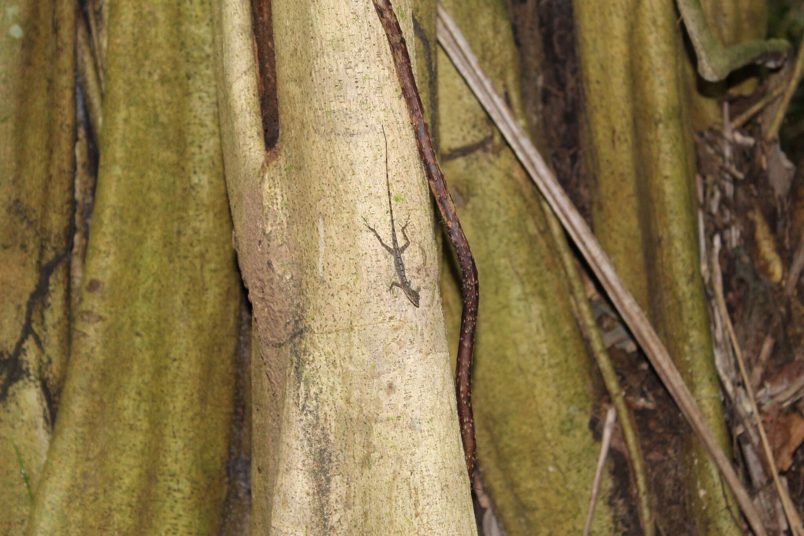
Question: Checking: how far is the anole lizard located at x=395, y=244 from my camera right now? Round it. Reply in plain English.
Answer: The anole lizard located at x=395, y=244 sits 88 centimeters from the camera.

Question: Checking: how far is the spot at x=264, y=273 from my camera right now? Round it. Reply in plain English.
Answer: The spot at x=264, y=273 sits 94 centimeters from the camera.

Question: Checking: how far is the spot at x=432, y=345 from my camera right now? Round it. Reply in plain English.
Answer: The spot at x=432, y=345 sits 88 centimeters from the camera.

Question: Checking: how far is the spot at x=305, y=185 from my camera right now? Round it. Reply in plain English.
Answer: The spot at x=305, y=185 sits 91 centimeters from the camera.

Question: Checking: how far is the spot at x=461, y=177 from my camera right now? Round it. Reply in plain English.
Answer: The spot at x=461, y=177 sits 120 centimeters from the camera.

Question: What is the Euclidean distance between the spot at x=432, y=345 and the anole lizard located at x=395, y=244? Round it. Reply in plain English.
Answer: A straight line from the spot at x=432, y=345 to the anole lizard located at x=395, y=244 would be 9 centimeters long.

